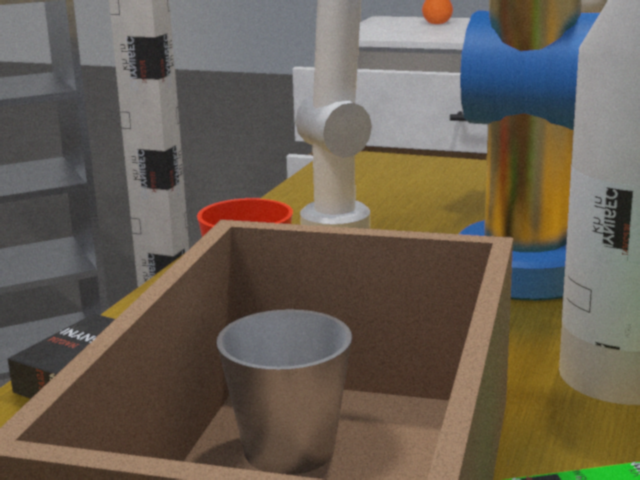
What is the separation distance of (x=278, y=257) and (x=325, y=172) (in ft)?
0.917

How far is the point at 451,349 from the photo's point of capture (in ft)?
2.179

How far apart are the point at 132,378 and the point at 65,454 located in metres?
0.124

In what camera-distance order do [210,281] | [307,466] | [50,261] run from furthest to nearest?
[50,261] > [210,281] > [307,466]

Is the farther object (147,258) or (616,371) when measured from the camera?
(147,258)

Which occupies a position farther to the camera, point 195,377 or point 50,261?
point 50,261

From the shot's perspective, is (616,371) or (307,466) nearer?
(307,466)

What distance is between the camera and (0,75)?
5.542 m

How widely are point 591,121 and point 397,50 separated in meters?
1.556

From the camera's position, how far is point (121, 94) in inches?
84.89

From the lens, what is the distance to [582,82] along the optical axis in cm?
63.3

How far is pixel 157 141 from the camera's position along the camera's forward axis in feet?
7.098

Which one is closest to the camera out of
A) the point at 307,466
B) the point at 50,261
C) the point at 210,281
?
the point at 307,466

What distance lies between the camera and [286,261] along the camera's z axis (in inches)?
26.50

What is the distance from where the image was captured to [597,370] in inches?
26.53

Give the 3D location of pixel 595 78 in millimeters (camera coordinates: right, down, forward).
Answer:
(172, -101, 618)

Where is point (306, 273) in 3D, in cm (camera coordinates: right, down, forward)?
(-0.9, 2.3, 67.2)

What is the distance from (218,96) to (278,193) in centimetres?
379.7

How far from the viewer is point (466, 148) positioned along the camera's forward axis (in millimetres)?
1621

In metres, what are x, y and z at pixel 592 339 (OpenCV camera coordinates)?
(0.184, 0.067, 0.670)

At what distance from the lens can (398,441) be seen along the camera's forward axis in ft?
2.072

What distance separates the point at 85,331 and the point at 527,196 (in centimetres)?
37.5

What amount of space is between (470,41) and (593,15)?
0.325ft
